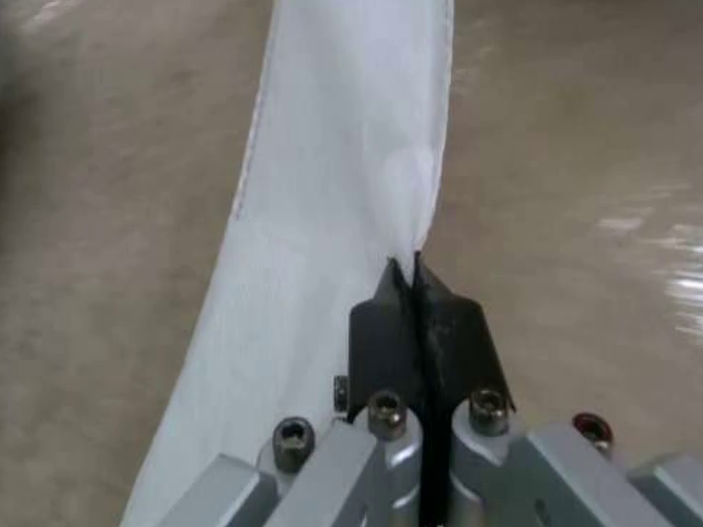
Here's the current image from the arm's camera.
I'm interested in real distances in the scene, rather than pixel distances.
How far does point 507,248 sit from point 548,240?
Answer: 18 mm
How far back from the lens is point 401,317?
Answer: 119 mm
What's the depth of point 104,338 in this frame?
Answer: 219 mm
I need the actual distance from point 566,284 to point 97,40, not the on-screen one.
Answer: 317 mm
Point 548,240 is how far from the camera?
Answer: 206 mm
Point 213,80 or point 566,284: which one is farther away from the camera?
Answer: Point 213,80
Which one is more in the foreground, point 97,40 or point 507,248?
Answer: Point 507,248
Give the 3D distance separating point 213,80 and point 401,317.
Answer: 214 mm
